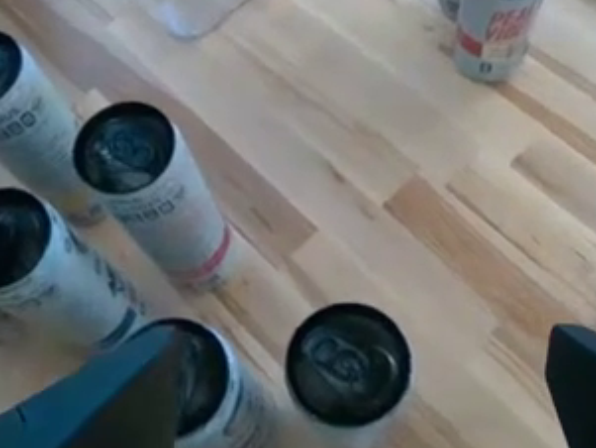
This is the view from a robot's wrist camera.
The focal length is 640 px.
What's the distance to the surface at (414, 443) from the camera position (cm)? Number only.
40
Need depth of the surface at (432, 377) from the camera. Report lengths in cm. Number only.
42
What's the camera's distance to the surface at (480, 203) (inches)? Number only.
18
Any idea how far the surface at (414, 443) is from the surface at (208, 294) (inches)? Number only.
7
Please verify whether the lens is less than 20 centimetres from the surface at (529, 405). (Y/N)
N
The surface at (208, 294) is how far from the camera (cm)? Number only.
46
